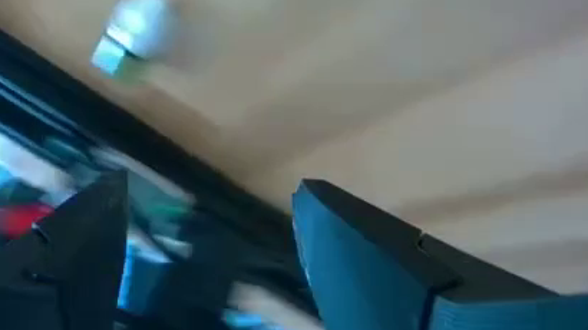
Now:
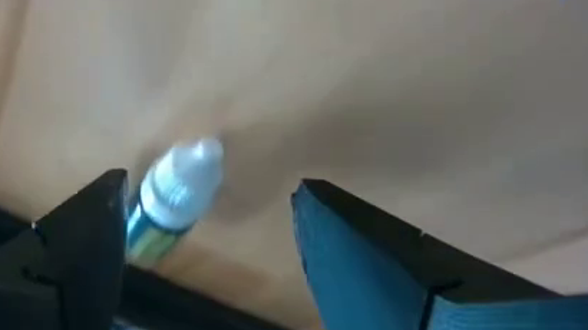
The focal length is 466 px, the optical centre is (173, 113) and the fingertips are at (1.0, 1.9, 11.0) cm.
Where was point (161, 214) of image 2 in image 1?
[129, 42]
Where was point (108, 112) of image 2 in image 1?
out of view
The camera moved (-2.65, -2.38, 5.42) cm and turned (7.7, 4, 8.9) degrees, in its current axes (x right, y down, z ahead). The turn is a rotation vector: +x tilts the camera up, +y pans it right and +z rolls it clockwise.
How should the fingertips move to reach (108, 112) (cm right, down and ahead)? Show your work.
In image 1: out of view, so can't triangulate
Depth by eye: about 12.1 cm
Right of the camera = (x - centre x) * depth / focal length = (108 - 173) * 12.1 / 466 = -1.7 cm
Down from the camera = (y - centre y) * depth / focal length = (112 - 113) * 12.1 / 466 = 0.0 cm
From the fingertips = (right, down, depth) - fingertips = (-1.7, 0.0, 12.1) - (1.0, 1.9, 11.0) = (-2.7, -1.9, 1.1) cm
Would closing now pinch that exact spot? no
